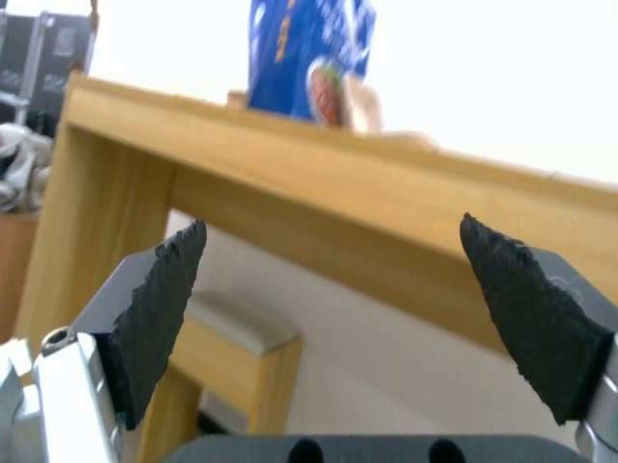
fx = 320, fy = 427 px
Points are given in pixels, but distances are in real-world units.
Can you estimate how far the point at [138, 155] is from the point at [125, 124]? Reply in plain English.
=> Estimated: 307 mm.
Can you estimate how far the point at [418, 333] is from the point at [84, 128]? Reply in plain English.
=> Estimated: 1046 mm.
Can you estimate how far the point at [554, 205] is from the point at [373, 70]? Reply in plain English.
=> Estimated: 732 mm.
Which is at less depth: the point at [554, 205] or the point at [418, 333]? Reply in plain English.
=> The point at [554, 205], by the look of it.
